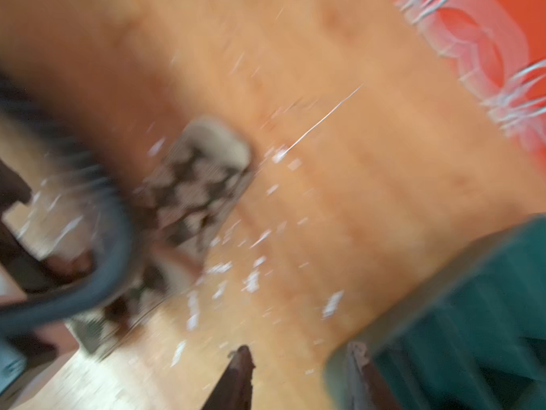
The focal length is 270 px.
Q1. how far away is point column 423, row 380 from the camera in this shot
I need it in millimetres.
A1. 281 millimetres

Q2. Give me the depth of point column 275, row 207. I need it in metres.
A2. 0.317 metres

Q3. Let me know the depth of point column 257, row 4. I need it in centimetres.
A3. 41.0 centimetres

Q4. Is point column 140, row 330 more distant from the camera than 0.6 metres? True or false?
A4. False

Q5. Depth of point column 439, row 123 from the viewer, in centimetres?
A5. 39.4 centimetres

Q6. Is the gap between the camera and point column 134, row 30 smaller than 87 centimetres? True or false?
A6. True

